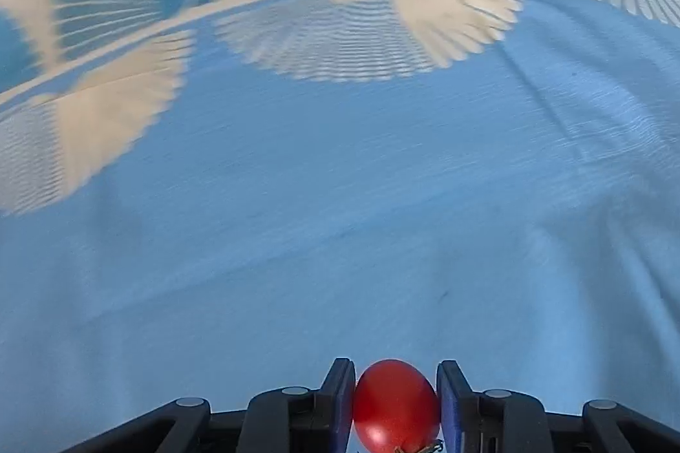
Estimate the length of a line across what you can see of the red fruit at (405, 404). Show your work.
Real size ~ 2.5 cm
Edge pixels: (367, 449), (427, 381)
Size in the image = sqrt((427 - 367)**2 + (449 - 381)**2) = 91 px
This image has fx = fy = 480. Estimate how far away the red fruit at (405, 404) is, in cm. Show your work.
Distance from the camera = focal length * real size / size in the image = 480 * 2.5 / 91 = 13.2 cm
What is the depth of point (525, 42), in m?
0.33
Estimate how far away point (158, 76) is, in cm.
33.5
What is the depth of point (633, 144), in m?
0.28
